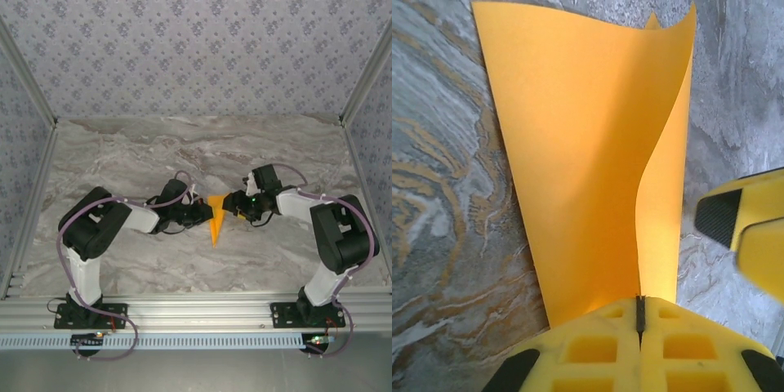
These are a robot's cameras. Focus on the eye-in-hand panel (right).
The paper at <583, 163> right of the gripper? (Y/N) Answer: N
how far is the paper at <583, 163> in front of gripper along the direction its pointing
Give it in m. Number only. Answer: 0.019
